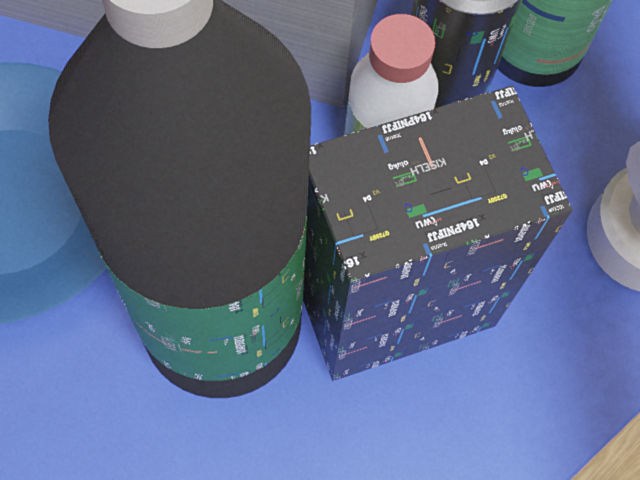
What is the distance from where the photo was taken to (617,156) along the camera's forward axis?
1.958ft

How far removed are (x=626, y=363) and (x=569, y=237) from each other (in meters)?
0.078

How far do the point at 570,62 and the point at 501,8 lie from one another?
131mm

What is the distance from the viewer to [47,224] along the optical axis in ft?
1.851

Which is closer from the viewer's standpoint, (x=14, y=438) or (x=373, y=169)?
(x=373, y=169)

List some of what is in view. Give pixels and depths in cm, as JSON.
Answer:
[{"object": "box", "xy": [425, 229], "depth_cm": 39.8}]

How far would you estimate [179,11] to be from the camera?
0.259 m

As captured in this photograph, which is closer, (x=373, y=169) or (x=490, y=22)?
(x=373, y=169)

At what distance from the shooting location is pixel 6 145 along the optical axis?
22.91 inches

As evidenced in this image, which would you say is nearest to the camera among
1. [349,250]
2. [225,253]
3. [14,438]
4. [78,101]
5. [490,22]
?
[78,101]

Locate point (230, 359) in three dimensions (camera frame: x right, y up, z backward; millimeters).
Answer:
(-42, -56, -464)

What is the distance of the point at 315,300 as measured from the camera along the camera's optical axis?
0.505 metres

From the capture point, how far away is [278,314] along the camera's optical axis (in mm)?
444

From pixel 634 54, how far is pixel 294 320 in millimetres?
294

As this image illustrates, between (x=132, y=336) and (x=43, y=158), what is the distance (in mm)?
120

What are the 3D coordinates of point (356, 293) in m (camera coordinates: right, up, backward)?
(0.015, -0.022, -0.407)

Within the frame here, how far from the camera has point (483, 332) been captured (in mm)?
553

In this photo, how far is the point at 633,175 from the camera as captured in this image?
50.1 centimetres
